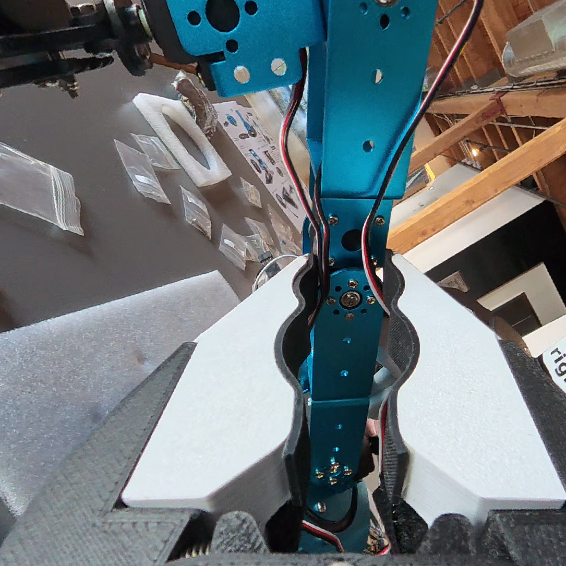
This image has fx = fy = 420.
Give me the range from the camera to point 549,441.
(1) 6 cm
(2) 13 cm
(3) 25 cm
1

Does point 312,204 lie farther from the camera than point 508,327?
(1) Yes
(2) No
2

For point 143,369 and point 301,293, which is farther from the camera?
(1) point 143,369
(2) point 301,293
1

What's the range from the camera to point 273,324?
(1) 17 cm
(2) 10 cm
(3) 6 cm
2

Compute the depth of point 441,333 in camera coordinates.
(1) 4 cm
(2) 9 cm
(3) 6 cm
2

